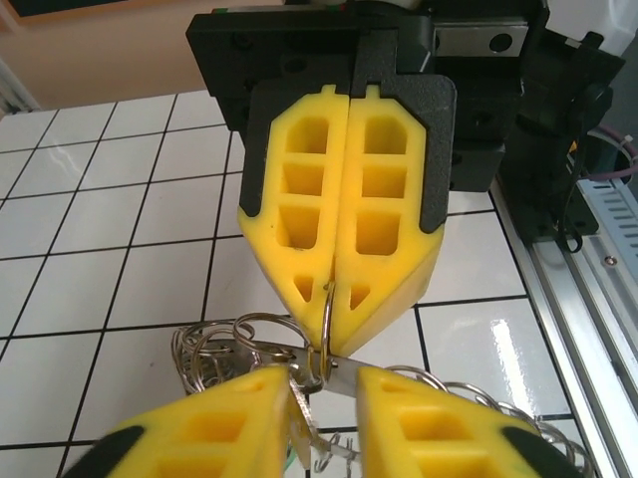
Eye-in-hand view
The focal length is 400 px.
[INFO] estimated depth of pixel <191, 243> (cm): 43
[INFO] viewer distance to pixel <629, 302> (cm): 33
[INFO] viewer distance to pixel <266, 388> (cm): 8
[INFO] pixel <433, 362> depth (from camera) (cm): 32
